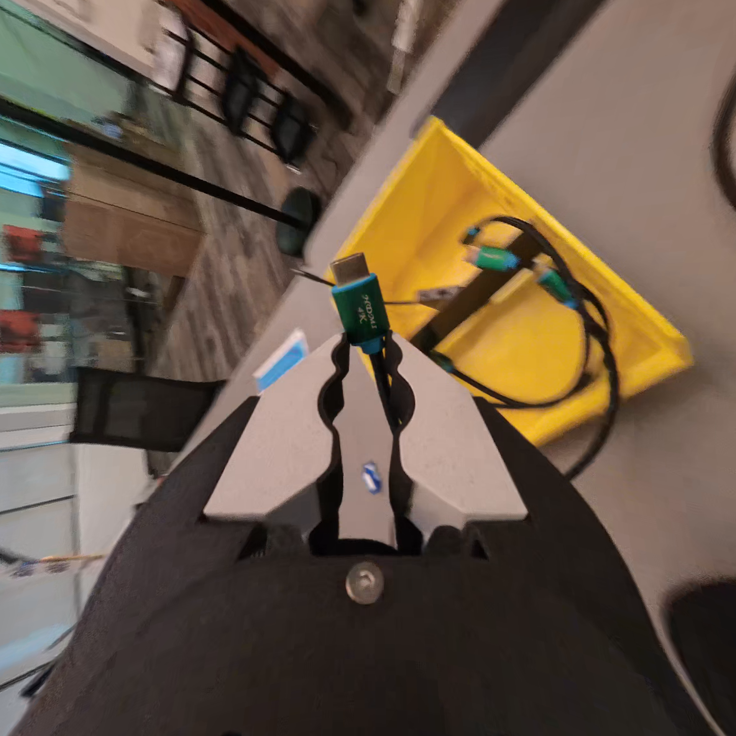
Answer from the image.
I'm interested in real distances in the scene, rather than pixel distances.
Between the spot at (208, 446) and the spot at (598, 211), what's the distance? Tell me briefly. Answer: Just about 37.1 centimetres.
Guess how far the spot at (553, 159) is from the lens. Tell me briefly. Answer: Looks like 31.5 centimetres.
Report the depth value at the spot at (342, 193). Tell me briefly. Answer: Depth: 54.2 centimetres.
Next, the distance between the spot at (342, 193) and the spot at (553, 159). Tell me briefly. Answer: Best guess: 33.9 centimetres.
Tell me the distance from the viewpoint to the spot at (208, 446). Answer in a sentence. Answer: It's about 7.8 centimetres away.
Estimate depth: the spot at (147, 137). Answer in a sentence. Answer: It's 313.7 centimetres away.
